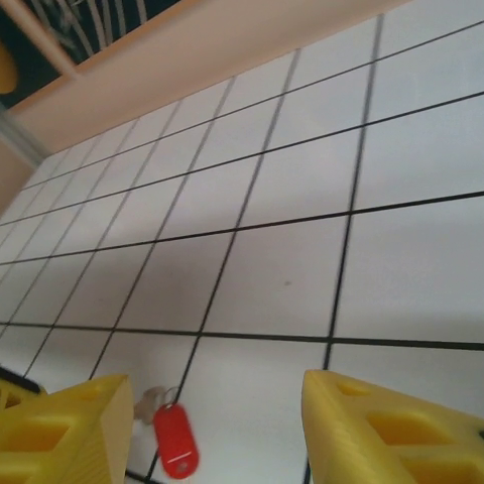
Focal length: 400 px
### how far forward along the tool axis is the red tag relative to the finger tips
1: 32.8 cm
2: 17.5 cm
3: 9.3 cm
3

